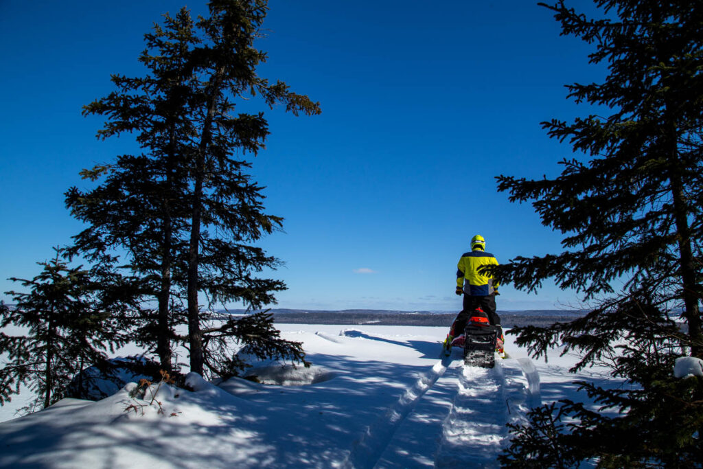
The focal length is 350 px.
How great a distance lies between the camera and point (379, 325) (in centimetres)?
2909

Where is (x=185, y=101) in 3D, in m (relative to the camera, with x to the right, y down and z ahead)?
(-3.47, -2.79, 7.23)

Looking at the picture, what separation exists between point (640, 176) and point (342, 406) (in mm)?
4507

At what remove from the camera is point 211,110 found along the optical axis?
6832 mm

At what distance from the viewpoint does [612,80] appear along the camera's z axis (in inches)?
158

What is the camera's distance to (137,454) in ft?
9.87

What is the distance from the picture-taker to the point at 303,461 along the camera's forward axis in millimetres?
3303

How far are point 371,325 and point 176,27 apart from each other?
2543cm

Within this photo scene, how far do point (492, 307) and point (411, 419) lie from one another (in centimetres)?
547

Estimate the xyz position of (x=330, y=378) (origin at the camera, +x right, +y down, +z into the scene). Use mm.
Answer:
(-420, 2881, 6930)

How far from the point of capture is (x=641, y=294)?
3.51 meters

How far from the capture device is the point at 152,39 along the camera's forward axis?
7523 millimetres

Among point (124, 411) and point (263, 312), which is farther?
point (263, 312)

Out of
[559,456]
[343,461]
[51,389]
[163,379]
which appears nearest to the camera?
[559,456]

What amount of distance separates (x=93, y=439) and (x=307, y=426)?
6.87 ft

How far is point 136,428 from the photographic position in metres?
3.38

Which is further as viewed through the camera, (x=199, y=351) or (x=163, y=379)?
(x=199, y=351)

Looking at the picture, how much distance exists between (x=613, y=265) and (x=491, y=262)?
5547 millimetres

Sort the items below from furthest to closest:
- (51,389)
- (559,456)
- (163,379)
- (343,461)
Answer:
(51,389) > (163,379) > (343,461) > (559,456)

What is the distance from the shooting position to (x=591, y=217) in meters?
3.60

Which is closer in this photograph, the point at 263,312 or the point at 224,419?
the point at 224,419

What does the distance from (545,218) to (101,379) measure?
9301mm

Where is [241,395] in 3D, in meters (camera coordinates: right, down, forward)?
(-1.76, 2.57, 5.50)
